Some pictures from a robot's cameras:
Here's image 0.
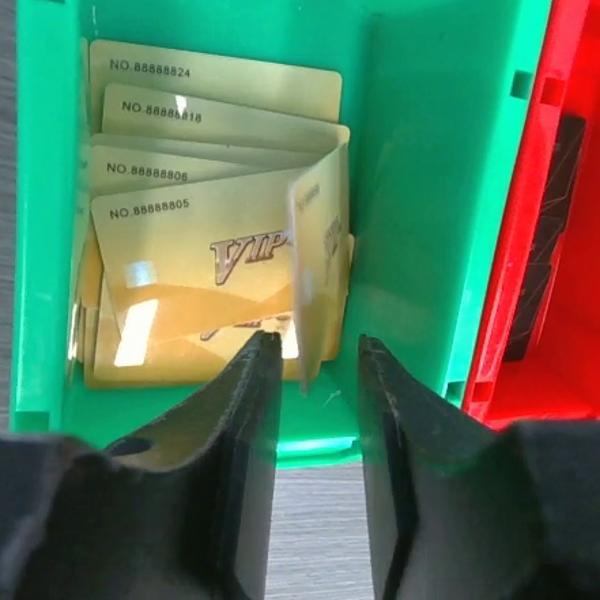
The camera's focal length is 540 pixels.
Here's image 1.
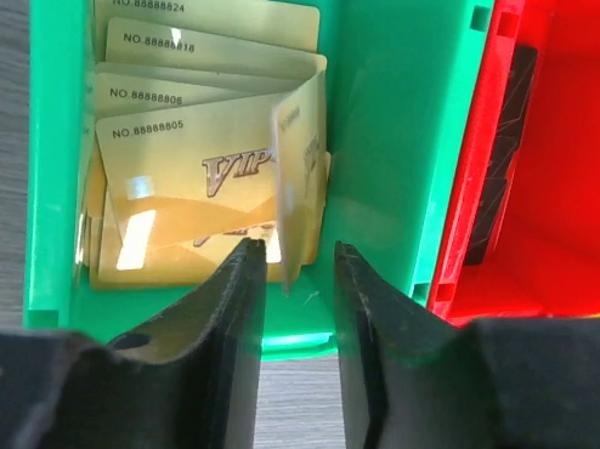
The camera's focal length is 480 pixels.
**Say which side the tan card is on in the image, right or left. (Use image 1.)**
left

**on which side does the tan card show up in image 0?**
left

